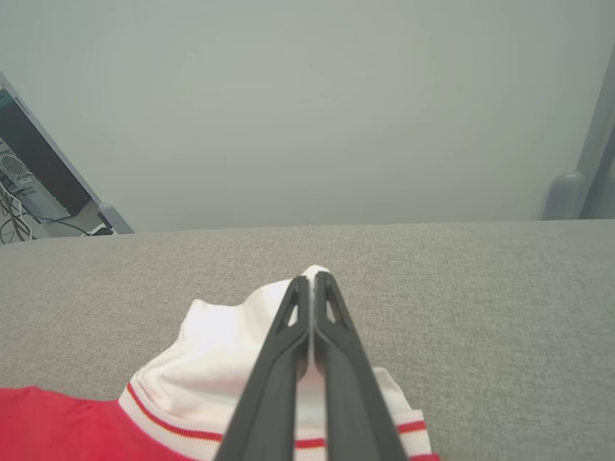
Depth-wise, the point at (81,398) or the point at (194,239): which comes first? The point at (81,398)
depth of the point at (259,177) 569 mm
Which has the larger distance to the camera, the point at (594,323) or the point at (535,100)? The point at (535,100)
